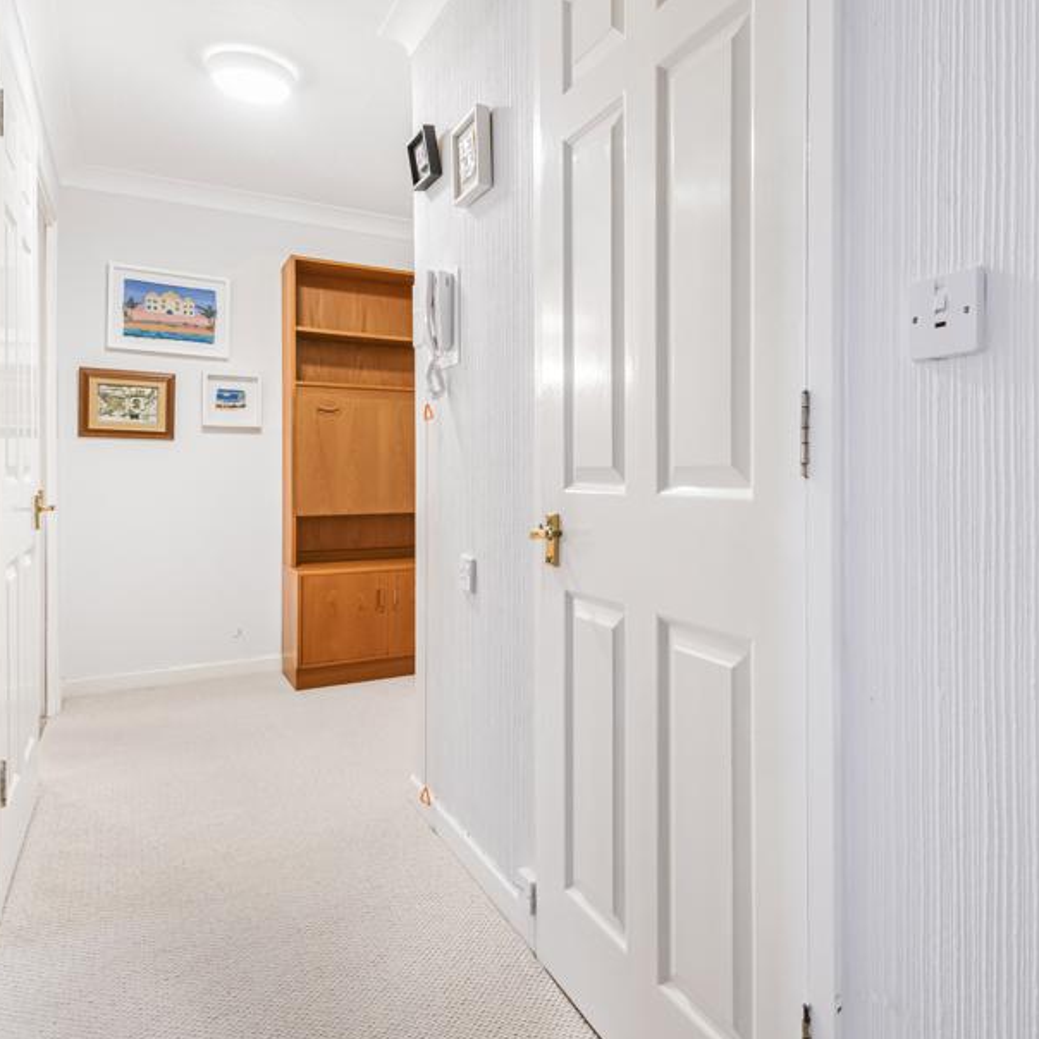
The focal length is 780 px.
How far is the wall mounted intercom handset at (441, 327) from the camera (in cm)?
231.2
